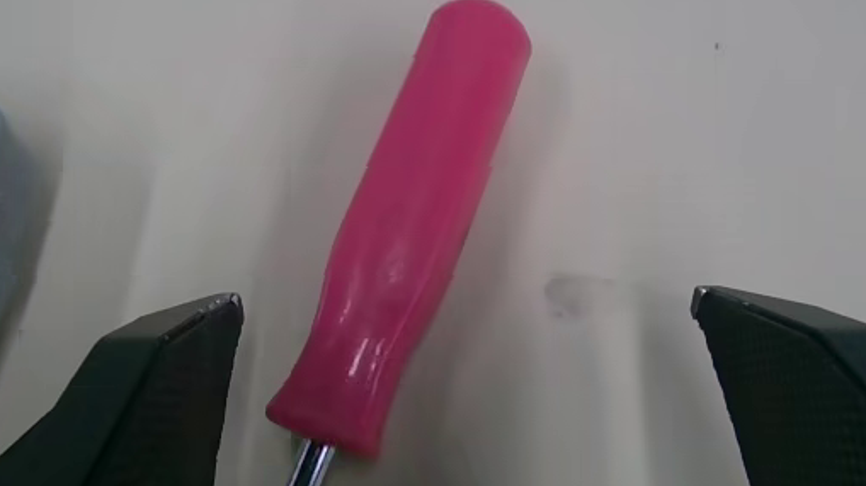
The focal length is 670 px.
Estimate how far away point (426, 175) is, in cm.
11.7
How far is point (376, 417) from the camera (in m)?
0.104
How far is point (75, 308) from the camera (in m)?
0.127
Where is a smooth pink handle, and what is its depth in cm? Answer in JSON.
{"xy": [402, 235], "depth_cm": 11.3}
